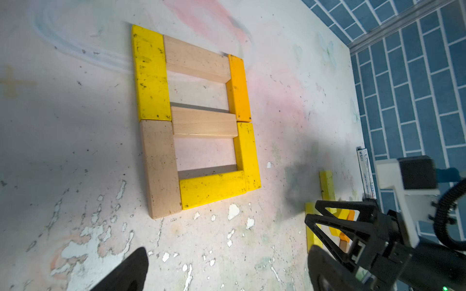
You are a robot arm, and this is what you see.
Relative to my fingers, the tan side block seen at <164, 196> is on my left.
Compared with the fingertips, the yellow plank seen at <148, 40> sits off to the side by 8.2 cm to the left.
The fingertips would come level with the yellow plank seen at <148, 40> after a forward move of 13.8 cm.
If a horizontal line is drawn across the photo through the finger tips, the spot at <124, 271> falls below it.
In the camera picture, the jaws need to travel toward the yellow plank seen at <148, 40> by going up.
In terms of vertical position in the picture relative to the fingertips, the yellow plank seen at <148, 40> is further up.
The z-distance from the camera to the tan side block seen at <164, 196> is 15.9 cm.
